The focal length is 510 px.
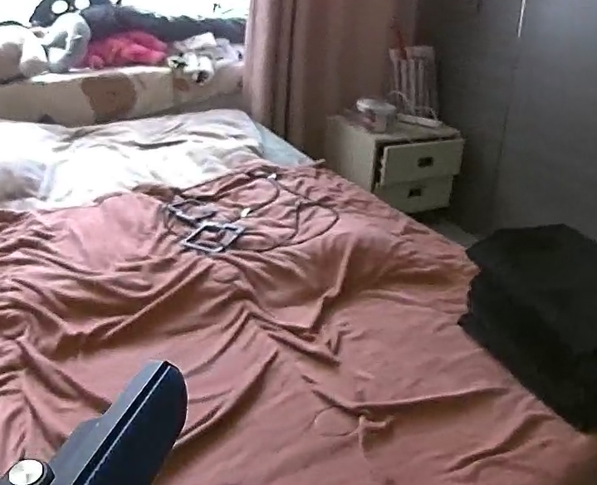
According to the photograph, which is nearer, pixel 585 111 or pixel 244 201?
pixel 244 201

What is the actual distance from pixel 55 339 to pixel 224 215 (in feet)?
1.521

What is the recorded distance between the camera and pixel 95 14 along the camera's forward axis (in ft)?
5.541

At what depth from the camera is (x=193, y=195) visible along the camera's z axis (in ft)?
3.690

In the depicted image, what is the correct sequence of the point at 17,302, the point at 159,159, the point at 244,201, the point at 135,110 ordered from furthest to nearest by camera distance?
the point at 135,110, the point at 159,159, the point at 244,201, the point at 17,302

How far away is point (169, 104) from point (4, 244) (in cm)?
102.0

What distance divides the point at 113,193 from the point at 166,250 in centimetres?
30.7

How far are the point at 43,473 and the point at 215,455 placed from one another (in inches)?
19.65

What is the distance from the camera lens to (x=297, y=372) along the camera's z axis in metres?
0.665

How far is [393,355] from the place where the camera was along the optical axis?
69.6 centimetres

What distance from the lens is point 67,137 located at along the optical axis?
1452 millimetres

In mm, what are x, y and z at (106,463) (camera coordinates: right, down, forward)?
(-37, 41, 84)

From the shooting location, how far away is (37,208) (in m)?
1.068

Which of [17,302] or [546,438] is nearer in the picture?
[546,438]

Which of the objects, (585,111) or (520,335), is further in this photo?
(585,111)

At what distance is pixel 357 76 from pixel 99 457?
6.499ft

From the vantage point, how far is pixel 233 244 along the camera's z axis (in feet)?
3.071

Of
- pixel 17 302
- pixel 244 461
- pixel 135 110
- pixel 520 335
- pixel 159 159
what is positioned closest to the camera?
pixel 244 461

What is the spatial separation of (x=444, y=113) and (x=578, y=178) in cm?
65.4

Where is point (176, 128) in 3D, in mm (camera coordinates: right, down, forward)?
(-408, -365, 1612)

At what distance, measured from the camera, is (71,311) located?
744 millimetres

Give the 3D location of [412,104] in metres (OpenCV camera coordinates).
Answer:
(0.433, -0.537, 1.889)

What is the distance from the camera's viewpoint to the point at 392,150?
67.44 inches
